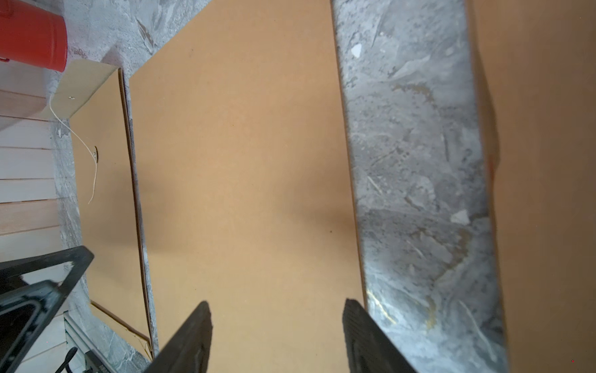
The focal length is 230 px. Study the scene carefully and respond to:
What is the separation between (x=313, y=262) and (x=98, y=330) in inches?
19.36

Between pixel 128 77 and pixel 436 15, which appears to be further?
pixel 128 77

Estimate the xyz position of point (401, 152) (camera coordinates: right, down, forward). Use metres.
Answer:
(0.048, -0.015, 0.111)

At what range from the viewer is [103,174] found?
30.9cm

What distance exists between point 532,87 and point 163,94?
256mm

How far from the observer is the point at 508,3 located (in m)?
0.087

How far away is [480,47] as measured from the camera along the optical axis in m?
0.093

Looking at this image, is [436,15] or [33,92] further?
[33,92]

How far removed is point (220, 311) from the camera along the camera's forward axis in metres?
0.189

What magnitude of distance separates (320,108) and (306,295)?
10.7cm

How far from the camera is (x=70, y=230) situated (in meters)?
0.452

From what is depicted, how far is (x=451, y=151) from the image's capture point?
101 mm

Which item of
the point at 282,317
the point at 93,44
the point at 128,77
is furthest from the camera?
the point at 93,44

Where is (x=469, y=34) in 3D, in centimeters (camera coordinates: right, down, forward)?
(6.8, -5.6, 9.5)

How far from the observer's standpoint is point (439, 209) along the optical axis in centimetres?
10.5

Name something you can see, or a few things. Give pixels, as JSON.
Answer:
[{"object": "cord", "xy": [96, 170]}]

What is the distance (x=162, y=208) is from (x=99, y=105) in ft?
0.659

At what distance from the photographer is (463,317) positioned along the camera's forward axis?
10.3 cm
